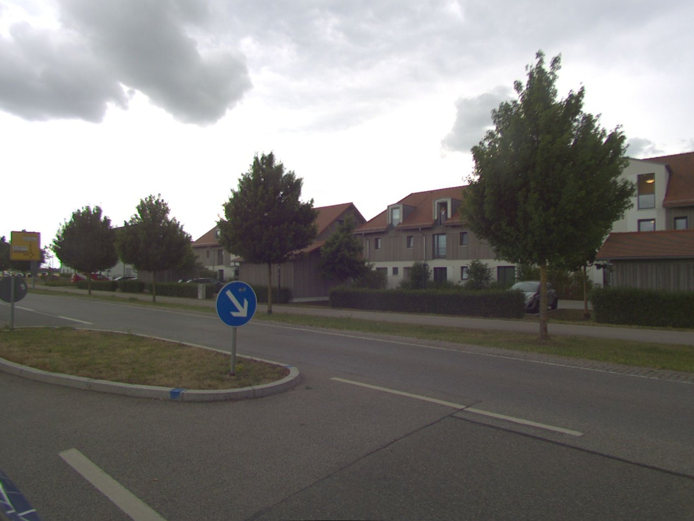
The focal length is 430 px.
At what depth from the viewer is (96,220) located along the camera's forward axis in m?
35.3

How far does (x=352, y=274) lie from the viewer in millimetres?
30296

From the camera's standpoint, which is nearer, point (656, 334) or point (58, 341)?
point (58, 341)

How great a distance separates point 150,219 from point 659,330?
26307mm

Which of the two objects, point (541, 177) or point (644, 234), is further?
point (644, 234)

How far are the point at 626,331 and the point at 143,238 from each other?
24.2 metres

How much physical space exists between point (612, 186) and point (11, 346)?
44.6 feet

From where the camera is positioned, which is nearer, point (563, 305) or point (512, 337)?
point (512, 337)

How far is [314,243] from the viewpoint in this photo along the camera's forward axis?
20.3 metres

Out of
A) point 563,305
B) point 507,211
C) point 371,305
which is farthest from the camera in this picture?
point 563,305

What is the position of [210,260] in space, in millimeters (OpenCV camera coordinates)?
(-20123, 30, 62937)

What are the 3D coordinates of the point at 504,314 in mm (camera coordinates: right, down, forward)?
(6629, 2234, 18442)

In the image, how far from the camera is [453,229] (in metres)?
37.3

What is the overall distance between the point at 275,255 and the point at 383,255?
82.1ft

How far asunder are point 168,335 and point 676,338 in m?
13.9

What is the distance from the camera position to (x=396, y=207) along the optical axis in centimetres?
4158

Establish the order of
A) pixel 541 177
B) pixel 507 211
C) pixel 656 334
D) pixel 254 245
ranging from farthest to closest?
pixel 254 245
pixel 656 334
pixel 507 211
pixel 541 177

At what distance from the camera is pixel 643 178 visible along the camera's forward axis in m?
10.6

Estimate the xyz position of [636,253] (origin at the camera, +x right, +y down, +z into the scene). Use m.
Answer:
(10.96, -0.26, 16.69)

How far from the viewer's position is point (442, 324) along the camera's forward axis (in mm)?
16564

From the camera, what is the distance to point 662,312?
14.8 meters

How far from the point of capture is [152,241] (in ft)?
85.9

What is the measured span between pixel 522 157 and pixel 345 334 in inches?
249
